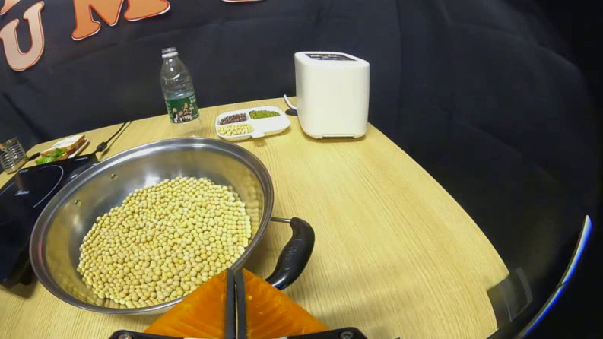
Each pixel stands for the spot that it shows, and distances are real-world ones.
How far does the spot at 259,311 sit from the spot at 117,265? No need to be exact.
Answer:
Approx. 19 centimeters
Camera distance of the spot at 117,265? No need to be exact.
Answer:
Approx. 18 centimeters
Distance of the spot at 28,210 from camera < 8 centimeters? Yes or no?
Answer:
No
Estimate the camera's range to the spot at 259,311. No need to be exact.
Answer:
Approx. 9 centimeters
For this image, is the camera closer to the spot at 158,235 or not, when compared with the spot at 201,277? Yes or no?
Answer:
No
